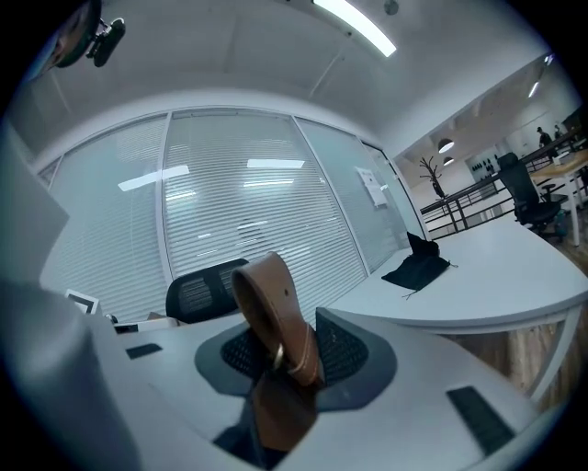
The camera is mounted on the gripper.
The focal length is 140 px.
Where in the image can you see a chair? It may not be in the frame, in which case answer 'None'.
(x=207, y=287)
